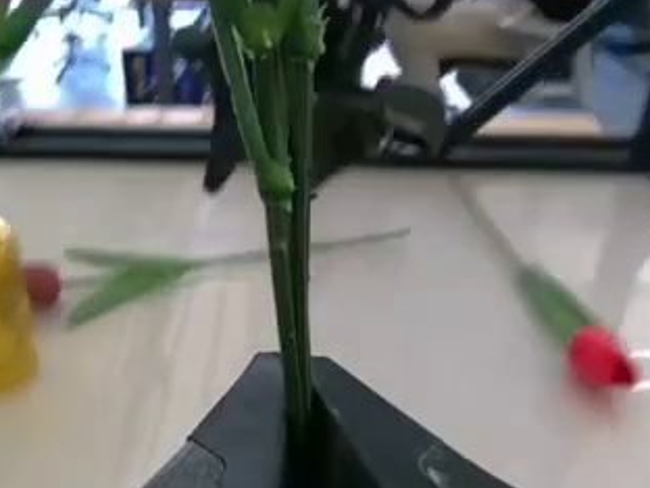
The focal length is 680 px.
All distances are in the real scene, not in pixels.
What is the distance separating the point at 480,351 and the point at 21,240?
39.3 centimetres

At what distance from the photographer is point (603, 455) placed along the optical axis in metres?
0.400

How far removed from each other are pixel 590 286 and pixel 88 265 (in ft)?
1.324

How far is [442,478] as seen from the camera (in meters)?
0.068

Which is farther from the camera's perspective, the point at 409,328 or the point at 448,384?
the point at 409,328

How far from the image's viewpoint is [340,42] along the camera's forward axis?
39.7 cm

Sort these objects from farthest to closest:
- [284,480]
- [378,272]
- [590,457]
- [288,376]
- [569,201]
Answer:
[569,201] > [378,272] > [590,457] > [288,376] > [284,480]

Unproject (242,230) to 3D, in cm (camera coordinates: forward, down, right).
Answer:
(61.0, -1.2, -7.6)

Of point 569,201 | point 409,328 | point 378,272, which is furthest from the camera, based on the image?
point 569,201

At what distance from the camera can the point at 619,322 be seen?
0.520 meters

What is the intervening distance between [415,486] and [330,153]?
13.86 inches

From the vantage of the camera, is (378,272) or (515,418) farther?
(378,272)

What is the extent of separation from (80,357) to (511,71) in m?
0.515

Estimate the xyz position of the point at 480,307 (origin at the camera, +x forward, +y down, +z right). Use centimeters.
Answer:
(52.4, 4.8, 11.4)

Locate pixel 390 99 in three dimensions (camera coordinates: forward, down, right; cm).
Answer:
(39.7, -8.2, 3.6)

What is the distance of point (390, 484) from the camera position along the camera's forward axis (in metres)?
0.066

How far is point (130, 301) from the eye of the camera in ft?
1.648

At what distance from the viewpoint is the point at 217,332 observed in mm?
476

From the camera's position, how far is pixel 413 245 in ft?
1.978

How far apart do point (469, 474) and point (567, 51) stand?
69.7cm

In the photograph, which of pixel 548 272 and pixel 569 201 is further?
pixel 569 201

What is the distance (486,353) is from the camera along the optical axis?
0.476 meters

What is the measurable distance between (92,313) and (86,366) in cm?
6.2
